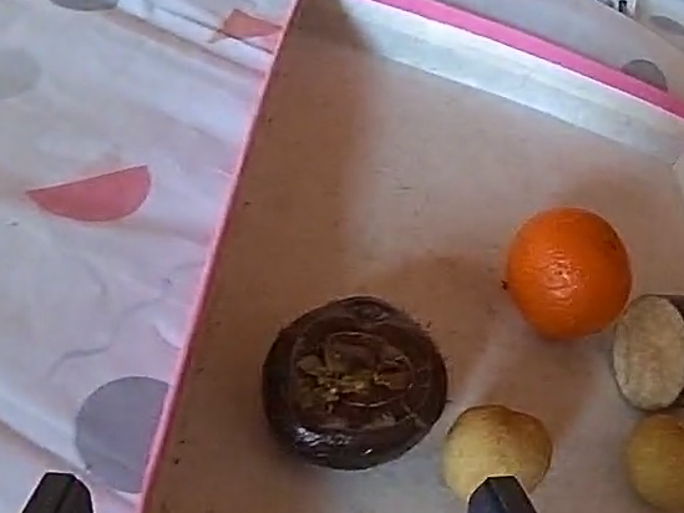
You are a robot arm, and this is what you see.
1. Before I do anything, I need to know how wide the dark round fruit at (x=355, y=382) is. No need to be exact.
Roughly 4 centimetres
